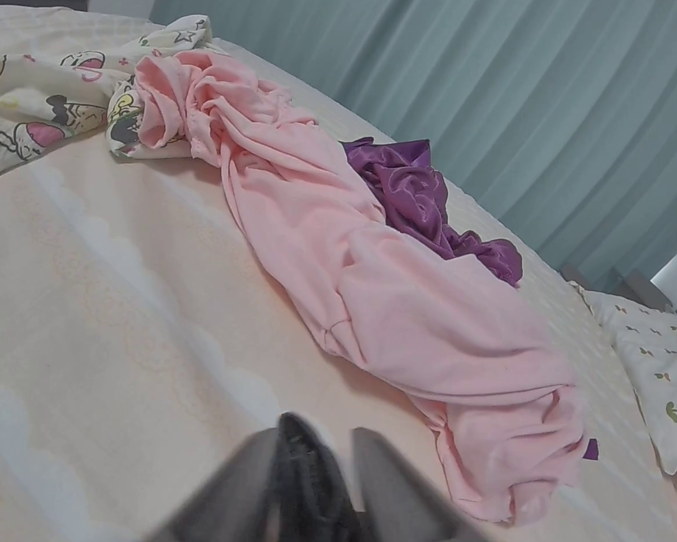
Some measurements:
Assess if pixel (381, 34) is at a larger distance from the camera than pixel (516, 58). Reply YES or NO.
YES
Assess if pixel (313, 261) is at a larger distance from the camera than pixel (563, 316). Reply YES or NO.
NO
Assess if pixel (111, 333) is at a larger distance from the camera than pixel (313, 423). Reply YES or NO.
NO
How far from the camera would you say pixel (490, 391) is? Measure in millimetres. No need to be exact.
Roughly 128 mm from the viewpoint.
